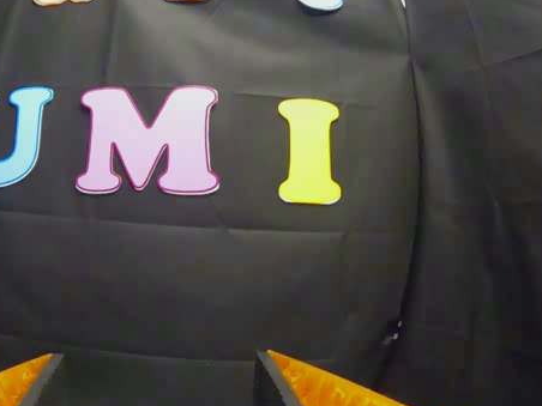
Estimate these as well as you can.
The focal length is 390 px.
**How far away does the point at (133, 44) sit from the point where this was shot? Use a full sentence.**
The depth of the point at (133, 44) is 940 mm.

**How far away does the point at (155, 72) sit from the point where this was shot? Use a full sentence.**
The depth of the point at (155, 72) is 938 mm.

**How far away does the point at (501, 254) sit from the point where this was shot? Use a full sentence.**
The depth of the point at (501, 254) is 788 mm.

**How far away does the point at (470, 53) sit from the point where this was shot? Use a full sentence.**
The depth of the point at (470, 53) is 869 mm.

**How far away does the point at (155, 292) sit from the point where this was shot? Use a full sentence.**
The depth of the point at (155, 292) is 853 mm.

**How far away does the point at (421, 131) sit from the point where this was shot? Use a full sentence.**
The depth of the point at (421, 131) is 1007 mm.

